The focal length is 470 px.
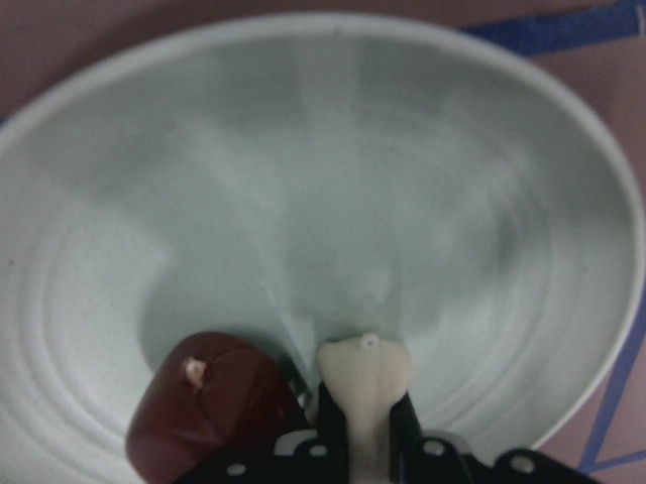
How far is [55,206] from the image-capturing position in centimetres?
10.9

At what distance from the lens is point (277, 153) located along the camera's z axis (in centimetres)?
11.7

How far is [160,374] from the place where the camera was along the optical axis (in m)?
0.14

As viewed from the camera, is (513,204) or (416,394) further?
(416,394)

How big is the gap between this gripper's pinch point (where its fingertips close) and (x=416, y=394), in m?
0.03

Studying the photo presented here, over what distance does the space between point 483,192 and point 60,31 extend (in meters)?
0.11

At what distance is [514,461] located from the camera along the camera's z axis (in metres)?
0.11

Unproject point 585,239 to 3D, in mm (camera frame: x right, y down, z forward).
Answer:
(75, 0, 135)

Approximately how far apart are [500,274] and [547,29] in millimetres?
75

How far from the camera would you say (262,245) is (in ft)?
0.43

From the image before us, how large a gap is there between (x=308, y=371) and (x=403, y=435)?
0.05m

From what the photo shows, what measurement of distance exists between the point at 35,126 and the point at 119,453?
12.7 cm

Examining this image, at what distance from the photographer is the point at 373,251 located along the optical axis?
5.53 inches

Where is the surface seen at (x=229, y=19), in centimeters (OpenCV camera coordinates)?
(-2.1, -4.8, 10.0)

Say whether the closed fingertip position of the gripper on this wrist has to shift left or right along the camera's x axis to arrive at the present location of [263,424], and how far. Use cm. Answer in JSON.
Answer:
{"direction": "left", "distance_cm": 3.0}

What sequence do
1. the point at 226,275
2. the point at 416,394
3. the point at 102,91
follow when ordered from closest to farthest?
the point at 102,91 < the point at 226,275 < the point at 416,394

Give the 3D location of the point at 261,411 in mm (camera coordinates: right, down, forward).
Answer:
(-19, 48, 132)

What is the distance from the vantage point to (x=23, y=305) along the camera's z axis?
123 millimetres

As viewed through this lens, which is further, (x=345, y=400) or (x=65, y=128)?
(x=345, y=400)

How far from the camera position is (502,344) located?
0.17 m

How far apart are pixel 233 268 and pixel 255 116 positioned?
46 mm

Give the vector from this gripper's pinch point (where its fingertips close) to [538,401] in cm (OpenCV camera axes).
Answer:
(6.7, 0.2, 1.4)

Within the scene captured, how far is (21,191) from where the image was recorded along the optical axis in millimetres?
98

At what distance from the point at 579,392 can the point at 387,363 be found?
2.91 inches

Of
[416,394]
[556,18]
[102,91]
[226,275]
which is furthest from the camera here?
[416,394]

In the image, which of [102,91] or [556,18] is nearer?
[102,91]

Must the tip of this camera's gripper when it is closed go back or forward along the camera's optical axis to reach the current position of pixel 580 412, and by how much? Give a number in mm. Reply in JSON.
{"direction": "forward", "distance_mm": 63}
